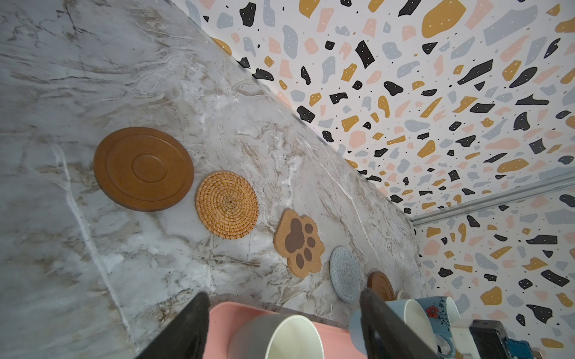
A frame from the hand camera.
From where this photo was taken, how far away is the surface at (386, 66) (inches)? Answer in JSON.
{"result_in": 18.0}

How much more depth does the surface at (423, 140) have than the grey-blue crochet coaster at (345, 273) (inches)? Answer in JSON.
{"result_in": 5.5}

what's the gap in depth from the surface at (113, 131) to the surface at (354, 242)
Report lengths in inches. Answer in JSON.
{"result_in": 10.2}

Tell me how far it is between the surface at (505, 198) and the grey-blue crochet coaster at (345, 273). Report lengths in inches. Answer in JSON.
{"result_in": 26.1}

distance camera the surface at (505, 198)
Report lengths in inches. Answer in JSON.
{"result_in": 26.6}

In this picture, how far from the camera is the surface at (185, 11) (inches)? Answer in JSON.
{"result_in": 17.1}

